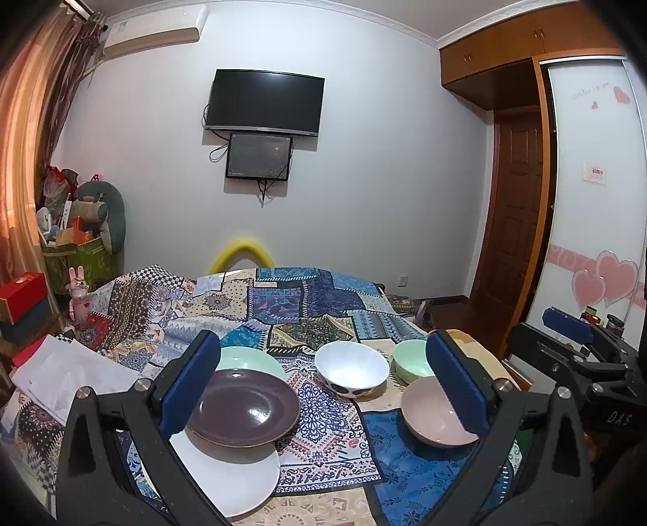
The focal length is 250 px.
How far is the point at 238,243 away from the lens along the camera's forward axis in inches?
60.86

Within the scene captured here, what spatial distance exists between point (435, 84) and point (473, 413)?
93.57 inches

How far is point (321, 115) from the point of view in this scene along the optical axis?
146.3 centimetres

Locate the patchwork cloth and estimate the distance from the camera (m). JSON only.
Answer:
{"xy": [324, 437], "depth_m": 0.296}

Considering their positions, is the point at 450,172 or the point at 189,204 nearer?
the point at 189,204

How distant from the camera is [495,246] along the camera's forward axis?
1902mm

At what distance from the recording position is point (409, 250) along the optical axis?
1.955 meters

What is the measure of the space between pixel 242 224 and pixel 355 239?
797 millimetres

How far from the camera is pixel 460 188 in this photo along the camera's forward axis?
192.9cm

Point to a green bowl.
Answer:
(413, 364)

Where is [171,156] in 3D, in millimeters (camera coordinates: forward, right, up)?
(1279, -990, 681)

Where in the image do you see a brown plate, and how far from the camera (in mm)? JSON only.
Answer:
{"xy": [247, 409], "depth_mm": 335}

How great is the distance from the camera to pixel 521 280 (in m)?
1.581

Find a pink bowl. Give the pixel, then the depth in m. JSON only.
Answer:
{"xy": [435, 413], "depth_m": 0.338}

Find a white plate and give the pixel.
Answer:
(239, 482)

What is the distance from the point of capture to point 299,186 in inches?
61.90

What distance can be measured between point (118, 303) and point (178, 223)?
2.806ft

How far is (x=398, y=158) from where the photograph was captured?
1696 millimetres

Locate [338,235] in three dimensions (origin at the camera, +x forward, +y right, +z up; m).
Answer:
(1.745, 0.097, 0.187)

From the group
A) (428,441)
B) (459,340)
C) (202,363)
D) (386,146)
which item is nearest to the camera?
(202,363)

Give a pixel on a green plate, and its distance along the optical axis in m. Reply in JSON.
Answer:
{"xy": [251, 360], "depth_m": 0.472}

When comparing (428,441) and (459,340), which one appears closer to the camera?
(428,441)

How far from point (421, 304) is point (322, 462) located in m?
1.527
